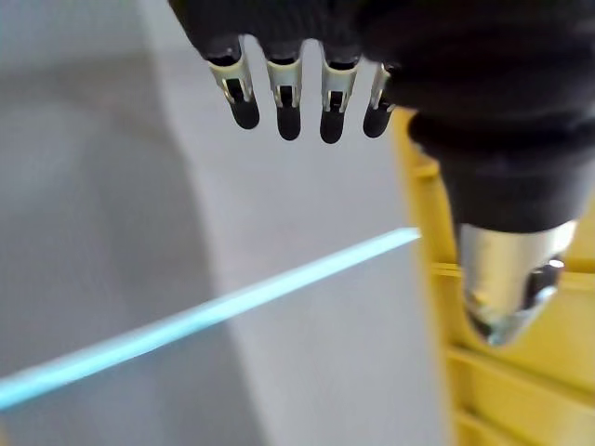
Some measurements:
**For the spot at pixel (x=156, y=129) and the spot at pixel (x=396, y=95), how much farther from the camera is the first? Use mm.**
420

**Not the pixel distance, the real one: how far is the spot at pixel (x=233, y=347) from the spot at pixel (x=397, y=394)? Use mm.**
514

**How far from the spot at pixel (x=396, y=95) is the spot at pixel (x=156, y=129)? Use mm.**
553

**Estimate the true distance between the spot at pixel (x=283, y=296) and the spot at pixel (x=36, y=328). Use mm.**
446

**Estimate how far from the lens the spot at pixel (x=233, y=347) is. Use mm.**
640

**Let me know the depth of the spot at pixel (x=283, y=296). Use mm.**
682

